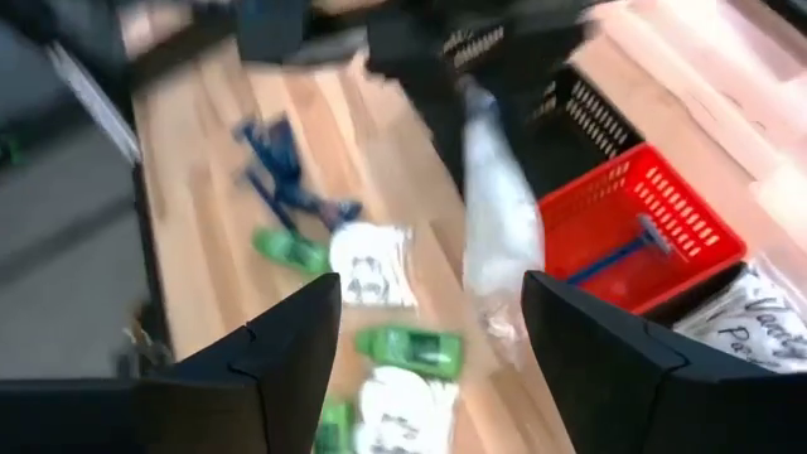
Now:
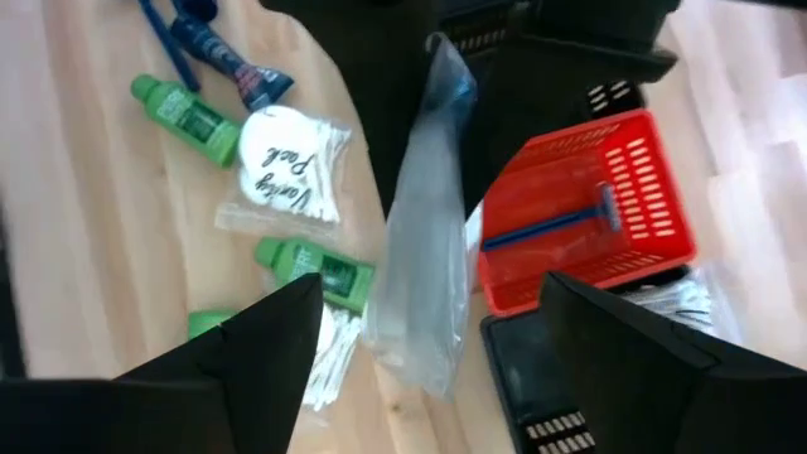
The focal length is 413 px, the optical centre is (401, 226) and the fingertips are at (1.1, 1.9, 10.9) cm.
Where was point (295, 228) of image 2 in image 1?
[384, 317]
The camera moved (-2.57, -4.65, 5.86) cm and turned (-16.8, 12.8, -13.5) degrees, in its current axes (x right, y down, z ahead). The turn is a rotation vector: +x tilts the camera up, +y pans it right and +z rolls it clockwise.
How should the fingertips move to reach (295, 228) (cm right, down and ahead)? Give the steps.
In image 1: (384, 317)
Lens distortion: small
Corrected for the turn = (384, 317) rotated by (16.8, -12.8, 13.5) degrees = (283, 178)
Disparity in y = 178 - 228 = -50 px
Pixels from centre = 178 - 226 = -48 px
Depth = (focal length * move down - pixels from centre * move ahead) / disparity = (413 * (-4.65) - (-48) * 5.86) / (-50) = (-1920.45 - (-281.28)) / (-50) = -1639.17 / (-50) = 32.8 cm
Right of the camera = (x - centre x) * depth / focal length = (295 - 401) * 32.8 / 413 = -8.4 cm
Down from the camera = (y - centre y) * depth / focal length = (228 - 226) * 32.8 / 413 = 0.2 cm
Offset = (right, down, depth) - fingertips = (-8.4, 0.2, 32.8) - (1.1, 1.9, 10.9) = (-9.5, -1.7, 21.9) cm
Between the fingers? no
